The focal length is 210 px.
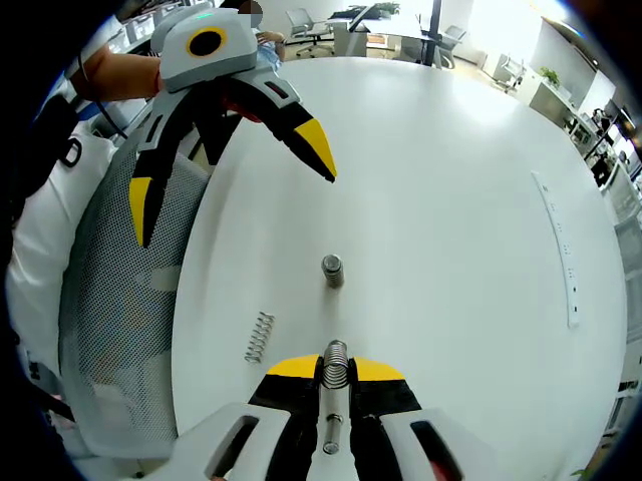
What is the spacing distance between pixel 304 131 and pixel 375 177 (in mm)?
141

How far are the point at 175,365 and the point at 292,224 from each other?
0.228 metres

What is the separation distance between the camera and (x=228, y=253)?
0.225m

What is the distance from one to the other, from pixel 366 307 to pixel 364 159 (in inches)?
7.32

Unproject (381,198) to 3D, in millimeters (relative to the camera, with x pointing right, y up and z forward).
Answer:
(60, 66, 235)

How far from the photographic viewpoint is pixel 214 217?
243 mm

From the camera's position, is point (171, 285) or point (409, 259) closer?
point (409, 259)

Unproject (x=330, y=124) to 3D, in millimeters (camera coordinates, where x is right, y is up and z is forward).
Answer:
(1, 206, 288)

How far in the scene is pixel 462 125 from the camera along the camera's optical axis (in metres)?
0.284

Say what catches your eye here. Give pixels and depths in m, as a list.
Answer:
- held spring (336, 363): 0.104 m

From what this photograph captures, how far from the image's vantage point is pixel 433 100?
314 mm

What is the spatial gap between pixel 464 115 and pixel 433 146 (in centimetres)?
17.3

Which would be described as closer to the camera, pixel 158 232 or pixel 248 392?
pixel 248 392

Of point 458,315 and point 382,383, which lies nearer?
point 382,383

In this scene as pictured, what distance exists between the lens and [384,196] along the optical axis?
23.6 cm

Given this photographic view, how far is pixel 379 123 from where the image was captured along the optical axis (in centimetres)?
28.4

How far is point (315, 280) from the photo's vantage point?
20.9cm

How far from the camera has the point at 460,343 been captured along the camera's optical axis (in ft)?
0.578
